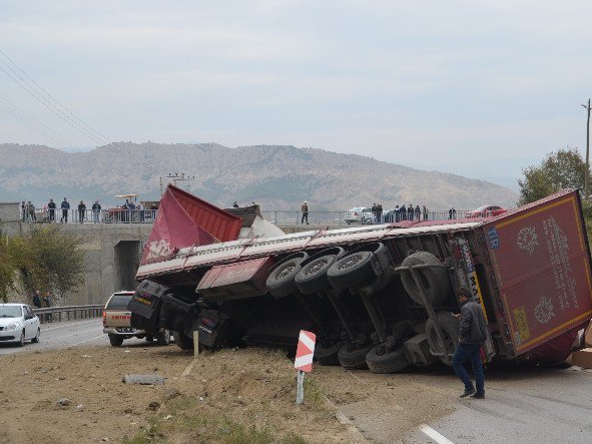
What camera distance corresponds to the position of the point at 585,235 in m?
17.3

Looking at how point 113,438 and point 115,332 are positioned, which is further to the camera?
point 115,332

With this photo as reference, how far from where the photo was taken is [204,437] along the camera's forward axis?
404 inches

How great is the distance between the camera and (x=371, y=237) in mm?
17872

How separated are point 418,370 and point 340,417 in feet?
21.2

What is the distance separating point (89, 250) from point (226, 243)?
45457 mm

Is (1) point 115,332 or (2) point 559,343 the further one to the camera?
(1) point 115,332

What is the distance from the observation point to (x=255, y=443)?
9649mm

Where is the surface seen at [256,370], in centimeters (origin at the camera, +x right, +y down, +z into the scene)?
(-60, 228, 1614)

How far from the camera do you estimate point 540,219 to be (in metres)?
16.6

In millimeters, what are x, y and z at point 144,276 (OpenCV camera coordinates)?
(-3473, 1242, 24071)

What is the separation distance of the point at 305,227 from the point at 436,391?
47687mm

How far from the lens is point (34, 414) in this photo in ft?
40.4

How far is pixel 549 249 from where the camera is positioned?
655 inches

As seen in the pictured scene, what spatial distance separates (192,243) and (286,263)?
5752 millimetres

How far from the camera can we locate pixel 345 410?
12.6 meters

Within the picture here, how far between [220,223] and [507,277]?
10.8 m

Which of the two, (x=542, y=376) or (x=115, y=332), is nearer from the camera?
(x=542, y=376)

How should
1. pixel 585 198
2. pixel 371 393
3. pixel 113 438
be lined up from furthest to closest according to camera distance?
pixel 585 198, pixel 371 393, pixel 113 438

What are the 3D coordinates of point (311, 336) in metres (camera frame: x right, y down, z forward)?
(0.19, 1.48, 13.55)

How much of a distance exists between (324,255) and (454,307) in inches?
129

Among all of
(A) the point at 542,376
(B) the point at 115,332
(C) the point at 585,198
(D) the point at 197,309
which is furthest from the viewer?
(C) the point at 585,198

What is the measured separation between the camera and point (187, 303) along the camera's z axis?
23521 mm
